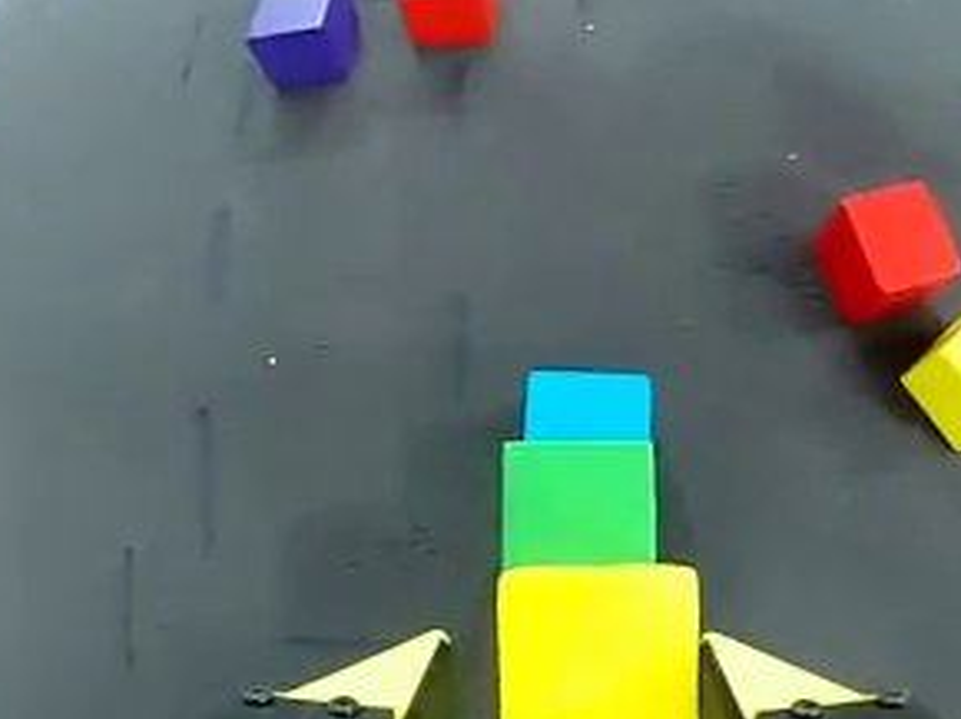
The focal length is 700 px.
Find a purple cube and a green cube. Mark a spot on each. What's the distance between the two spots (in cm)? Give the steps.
Purple cube: pixel (309, 31), depth ≈ 20.5 cm
Green cube: pixel (581, 498), depth ≈ 13.9 cm
Difference across the image ≈ 16.9 cm
Depth difference = 20.5 - 13.9 = 6.6 cm
Straight-line distance = √(difference across the image² + depth difference²) = √(16.9² + 6.6²) = 18.1 cm
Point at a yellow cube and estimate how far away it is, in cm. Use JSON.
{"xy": [594, 644], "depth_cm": 10.0}
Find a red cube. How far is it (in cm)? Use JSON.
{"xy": [889, 250], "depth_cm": 18.1}
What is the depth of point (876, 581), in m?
0.187
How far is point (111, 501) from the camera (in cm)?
19.6
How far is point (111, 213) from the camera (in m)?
0.222
